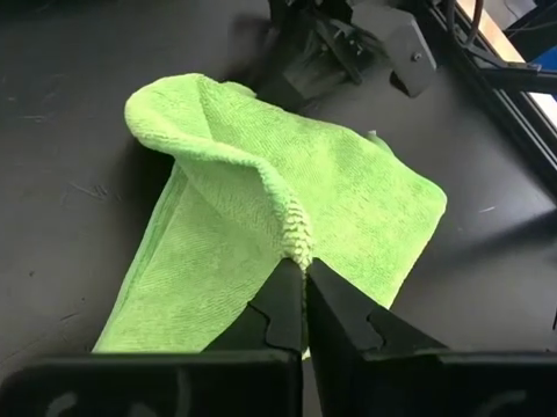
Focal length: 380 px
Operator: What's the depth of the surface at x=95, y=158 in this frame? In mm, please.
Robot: Somewhere near 225 millimeters.
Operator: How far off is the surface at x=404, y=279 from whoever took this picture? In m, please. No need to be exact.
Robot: I'd say 0.31 meters.
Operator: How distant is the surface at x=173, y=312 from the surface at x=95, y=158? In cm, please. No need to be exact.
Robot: 10 centimeters
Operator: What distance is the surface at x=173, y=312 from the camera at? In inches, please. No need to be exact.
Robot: Estimated at 8 inches.
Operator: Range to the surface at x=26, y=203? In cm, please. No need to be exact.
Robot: That's 20 centimeters.
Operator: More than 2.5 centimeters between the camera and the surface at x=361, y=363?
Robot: yep
